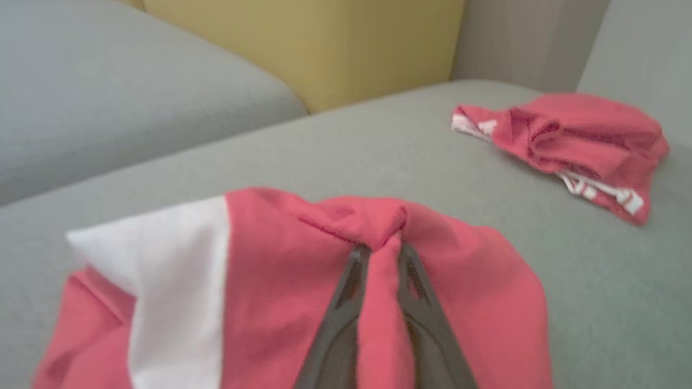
Please tell me whether the spot at pixel x=475, y=90 or the spot at pixel x=300, y=138 is farther from the camera. The spot at pixel x=475, y=90.
depth of the spot at pixel x=360, y=174 312 millimetres.
I want to know how far the spot at pixel x=1, y=22 is from the camera. 891 millimetres.
